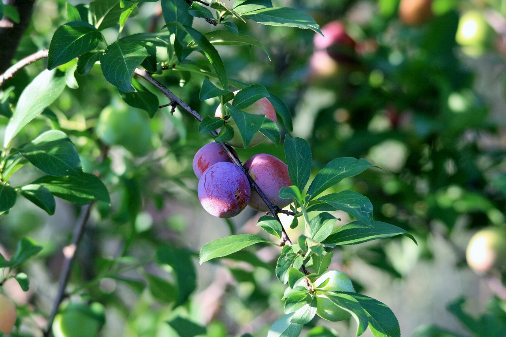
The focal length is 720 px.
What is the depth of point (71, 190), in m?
0.50
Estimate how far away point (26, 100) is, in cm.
49.7
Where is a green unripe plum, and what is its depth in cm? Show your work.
Location: (253, 110)
Edge pixels: (227, 142), (272, 104)
Size in pixels = sqrt((272 - 227)^2 + (142 - 104)^2) = 59 px
Actual size: about 3.8 cm
Depth = focal length * actual size / size in pixels = 720 * 3.8 / 59 = 46.4 cm
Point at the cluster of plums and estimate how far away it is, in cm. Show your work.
Location: (235, 183)
Edge pixels: (197, 177), (291, 184)
Size in pixels = sqrt((291 - 197)^2 + (184 - 177)^2) = 94 px
Actual size: about 6.0 cm
Depth = focal length * actual size / size in pixels = 720 * 6.0 / 94 = 46.0 cm
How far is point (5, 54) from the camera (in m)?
0.54
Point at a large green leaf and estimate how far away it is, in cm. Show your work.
Location: (365, 233)
Edge pixels: (323, 241), (410, 234)
Size in pixels = sqrt((410 - 323)^2 + (241 - 234)^2) = 87 px
Actual size: about 5.2 cm
Depth = focal length * actual size / size in pixels = 720 * 5.2 / 87 = 43.0 cm
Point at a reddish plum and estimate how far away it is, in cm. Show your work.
Location: (267, 180)
Edge pixels: (265, 153), (268, 210)
Size in pixels = sqrt((268 - 265)^2 + (210 - 153)^2) = 57 px
Actual size: about 3.6 cm
Depth = focal length * actual size / size in pixels = 720 * 3.6 / 57 = 45.5 cm
